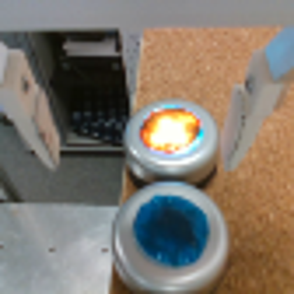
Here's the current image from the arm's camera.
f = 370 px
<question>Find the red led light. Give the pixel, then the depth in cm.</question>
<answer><176, 134>, 25.5 centimetres</answer>
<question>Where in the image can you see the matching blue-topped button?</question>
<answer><173, 232></answer>
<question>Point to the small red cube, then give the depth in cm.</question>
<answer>I don't see any small red cube in this image.</answer>
